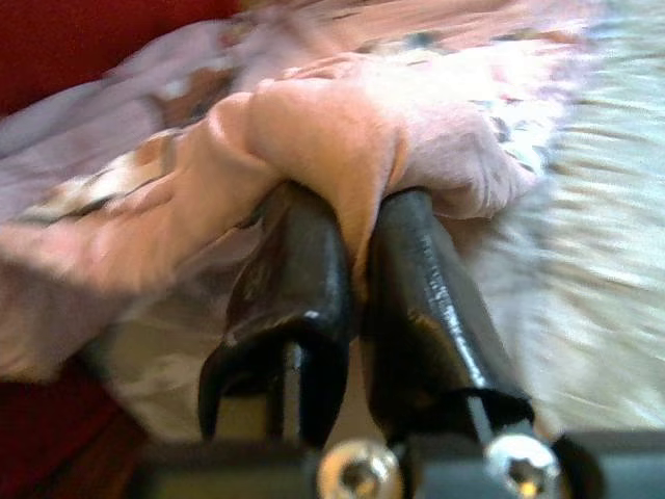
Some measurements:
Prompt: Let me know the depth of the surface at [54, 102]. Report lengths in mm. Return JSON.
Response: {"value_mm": 518}

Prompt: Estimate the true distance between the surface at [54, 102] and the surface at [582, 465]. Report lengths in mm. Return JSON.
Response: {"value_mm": 630}

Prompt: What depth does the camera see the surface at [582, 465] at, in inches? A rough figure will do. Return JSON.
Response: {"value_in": 2}

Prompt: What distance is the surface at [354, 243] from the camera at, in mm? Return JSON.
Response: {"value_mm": 64}

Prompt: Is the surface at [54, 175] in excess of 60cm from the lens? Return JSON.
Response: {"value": false}

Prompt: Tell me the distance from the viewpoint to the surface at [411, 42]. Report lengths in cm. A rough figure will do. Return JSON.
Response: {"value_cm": 70}

